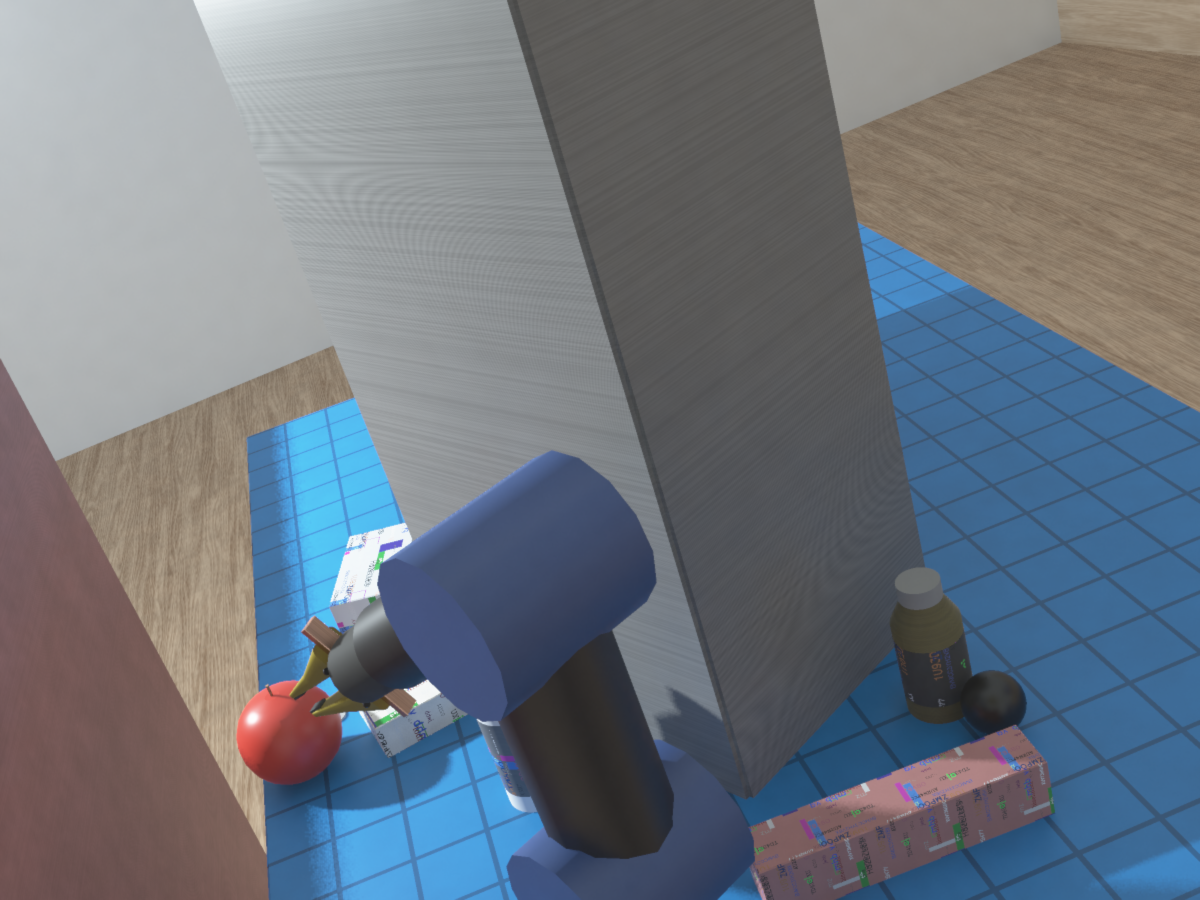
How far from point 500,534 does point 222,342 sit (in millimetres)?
3865

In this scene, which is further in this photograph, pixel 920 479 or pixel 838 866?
pixel 920 479

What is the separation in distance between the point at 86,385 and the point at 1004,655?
3681 millimetres

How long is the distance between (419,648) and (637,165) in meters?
0.303

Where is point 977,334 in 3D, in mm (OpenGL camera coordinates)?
(399, 122, -1406)

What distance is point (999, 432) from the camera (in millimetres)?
1224

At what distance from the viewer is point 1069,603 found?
98.9 centimetres

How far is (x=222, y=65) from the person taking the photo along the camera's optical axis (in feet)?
2.881

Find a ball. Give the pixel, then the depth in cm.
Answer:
(993, 701), 86.9 cm

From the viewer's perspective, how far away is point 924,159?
435.9cm

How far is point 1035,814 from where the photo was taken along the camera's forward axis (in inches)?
32.15

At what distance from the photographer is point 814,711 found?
93.9 cm

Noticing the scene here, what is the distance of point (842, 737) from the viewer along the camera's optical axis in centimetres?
93.1

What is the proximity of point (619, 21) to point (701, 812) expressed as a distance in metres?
0.411

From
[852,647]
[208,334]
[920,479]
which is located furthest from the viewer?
[208,334]

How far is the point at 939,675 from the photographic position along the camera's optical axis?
2.938ft

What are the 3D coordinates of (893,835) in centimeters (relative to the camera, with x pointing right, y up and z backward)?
(17.6, -23.1, -79.8)

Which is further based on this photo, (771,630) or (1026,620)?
(1026,620)
